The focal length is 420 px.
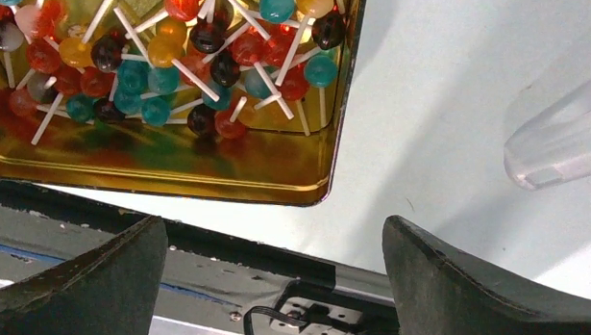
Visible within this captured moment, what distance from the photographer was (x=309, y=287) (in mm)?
335

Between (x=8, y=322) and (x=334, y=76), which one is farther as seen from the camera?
(x=334, y=76)

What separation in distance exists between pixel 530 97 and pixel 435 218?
9.5cm

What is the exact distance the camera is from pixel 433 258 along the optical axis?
10.3 centimetres

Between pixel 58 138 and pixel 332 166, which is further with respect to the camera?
pixel 58 138

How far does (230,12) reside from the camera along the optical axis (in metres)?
0.172

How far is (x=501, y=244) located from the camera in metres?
0.283

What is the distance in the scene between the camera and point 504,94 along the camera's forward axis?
0.664ft

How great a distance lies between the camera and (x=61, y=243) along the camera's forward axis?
1.035 ft

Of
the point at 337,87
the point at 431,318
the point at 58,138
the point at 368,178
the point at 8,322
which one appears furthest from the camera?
the point at 368,178

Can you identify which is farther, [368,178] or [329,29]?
[368,178]

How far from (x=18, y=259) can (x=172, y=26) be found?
270 mm

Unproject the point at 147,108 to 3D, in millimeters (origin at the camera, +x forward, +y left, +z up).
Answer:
(201, 73, 29)

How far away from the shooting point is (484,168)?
0.236 metres

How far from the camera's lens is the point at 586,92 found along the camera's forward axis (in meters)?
0.199

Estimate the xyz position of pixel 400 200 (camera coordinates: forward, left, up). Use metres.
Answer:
(0.258, -0.064, -0.021)

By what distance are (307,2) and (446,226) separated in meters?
0.178

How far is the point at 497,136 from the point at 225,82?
143mm

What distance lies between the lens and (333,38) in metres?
0.166

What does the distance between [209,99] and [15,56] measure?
0.098m

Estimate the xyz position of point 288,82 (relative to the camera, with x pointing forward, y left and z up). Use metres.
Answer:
(0.186, 0.003, 0.038)

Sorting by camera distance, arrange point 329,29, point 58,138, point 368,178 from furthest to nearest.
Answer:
point 368,178
point 58,138
point 329,29

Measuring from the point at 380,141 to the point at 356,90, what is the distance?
35 millimetres
